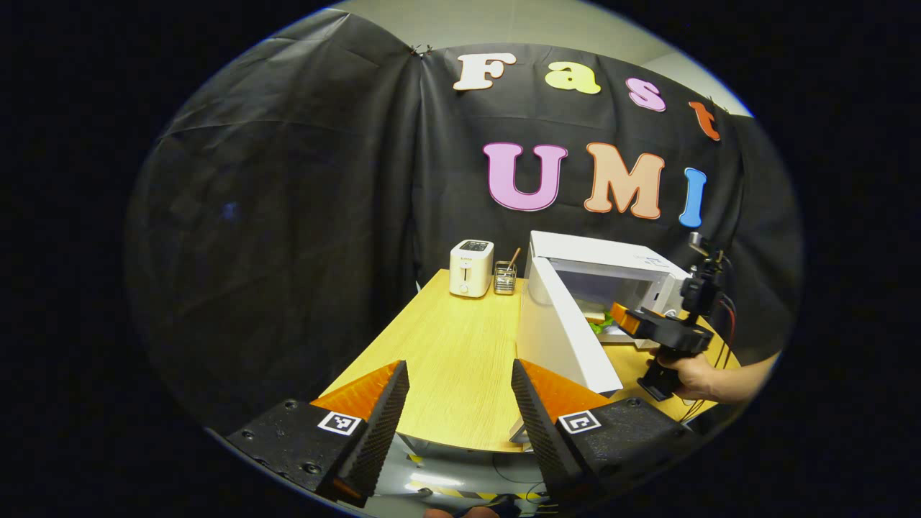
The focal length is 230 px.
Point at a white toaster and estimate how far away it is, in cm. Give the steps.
Pixel: (471, 254)
Edges: (449, 266), (491, 270)
Span in the image = sqrt((491 - 449)^2 + (270 - 266)^2) = 42 px
Real span: about 12.8 cm
Distance from the camera = focal length * real span / span in the image = 230 * 12.8 / 42 = 70.1 cm
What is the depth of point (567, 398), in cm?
8.9
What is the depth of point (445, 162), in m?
0.83
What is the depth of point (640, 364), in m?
0.38
